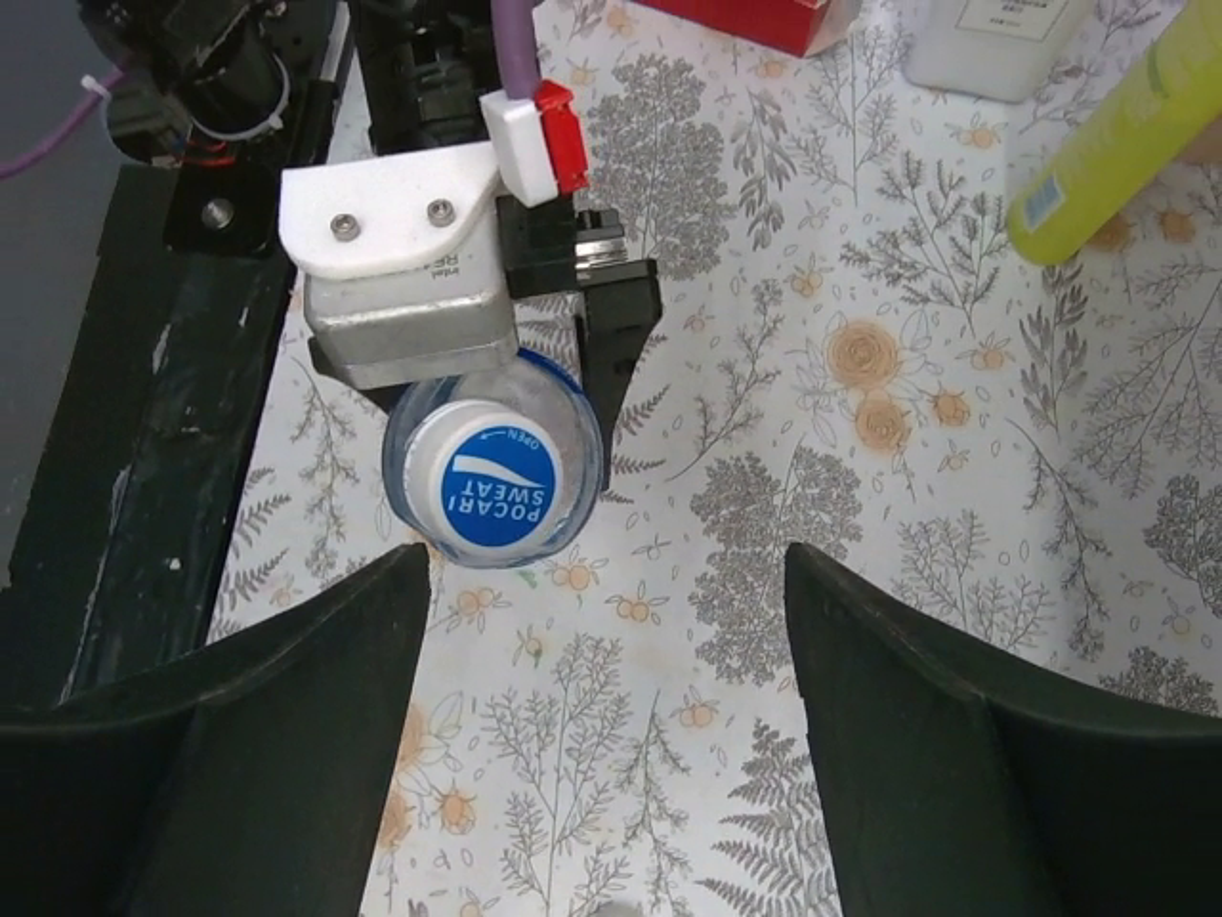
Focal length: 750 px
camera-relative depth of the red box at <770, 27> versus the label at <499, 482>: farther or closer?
Farther.
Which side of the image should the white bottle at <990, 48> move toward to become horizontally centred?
Left.
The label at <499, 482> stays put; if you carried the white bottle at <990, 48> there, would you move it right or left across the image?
Left.
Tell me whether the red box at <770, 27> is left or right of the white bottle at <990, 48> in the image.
Left.
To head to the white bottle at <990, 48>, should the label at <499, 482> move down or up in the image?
Up.
